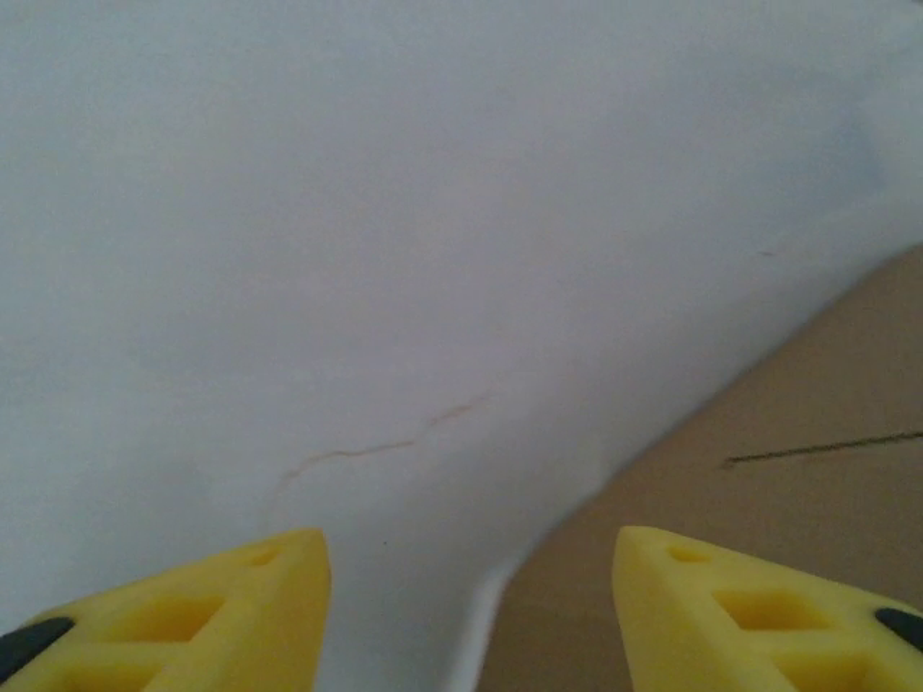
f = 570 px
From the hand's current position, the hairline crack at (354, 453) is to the left.
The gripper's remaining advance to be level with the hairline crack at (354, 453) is 6.7 cm.
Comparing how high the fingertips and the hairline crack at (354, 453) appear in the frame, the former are lower.
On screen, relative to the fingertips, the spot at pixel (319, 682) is lower.
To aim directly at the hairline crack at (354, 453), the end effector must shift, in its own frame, down.
